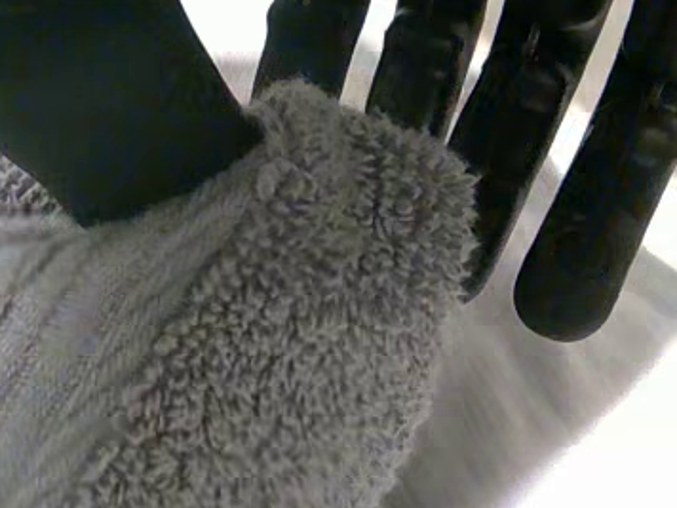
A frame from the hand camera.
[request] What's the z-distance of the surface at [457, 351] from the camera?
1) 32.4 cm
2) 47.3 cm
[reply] 1
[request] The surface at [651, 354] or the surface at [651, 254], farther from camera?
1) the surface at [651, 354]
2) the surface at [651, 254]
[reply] 2
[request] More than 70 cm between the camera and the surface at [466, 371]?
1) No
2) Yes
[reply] 1
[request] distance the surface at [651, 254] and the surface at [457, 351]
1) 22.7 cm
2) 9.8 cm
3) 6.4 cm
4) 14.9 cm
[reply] 1
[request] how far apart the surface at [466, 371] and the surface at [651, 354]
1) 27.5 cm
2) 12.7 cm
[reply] 2
